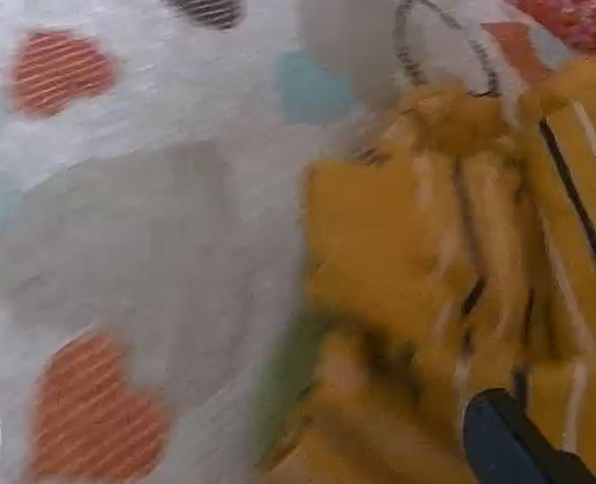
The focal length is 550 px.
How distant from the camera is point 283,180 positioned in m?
0.28

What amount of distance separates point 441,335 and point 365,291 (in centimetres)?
3.5

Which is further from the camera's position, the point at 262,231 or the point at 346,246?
the point at 262,231

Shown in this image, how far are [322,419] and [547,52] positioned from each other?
469 mm

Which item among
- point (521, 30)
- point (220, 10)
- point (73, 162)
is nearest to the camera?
point (73, 162)

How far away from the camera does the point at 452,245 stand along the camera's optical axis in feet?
0.73

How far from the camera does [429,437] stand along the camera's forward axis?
0.665 ft

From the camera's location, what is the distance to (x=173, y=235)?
0.24 metres

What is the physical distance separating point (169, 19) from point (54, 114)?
0.10 m

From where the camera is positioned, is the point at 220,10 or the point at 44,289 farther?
the point at 220,10

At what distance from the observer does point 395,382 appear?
207mm

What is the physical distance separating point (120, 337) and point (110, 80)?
0.14 metres

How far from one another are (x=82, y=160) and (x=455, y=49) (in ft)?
1.02

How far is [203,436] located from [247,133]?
15.7cm

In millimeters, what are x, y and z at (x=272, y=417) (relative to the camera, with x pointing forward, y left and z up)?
(224, 10, -73)

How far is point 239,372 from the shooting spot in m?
0.23

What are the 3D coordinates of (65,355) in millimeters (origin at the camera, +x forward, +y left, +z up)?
(196, 88, -44)

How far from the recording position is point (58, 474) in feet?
0.57

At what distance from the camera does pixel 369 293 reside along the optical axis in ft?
0.68

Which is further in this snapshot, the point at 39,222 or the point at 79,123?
the point at 79,123

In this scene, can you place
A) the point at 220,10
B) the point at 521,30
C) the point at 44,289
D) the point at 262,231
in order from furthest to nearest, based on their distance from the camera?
the point at 521,30, the point at 220,10, the point at 262,231, the point at 44,289

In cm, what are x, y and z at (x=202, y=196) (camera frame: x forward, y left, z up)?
(25.7, 4.5, 2.1)

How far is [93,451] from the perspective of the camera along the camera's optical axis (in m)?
0.18
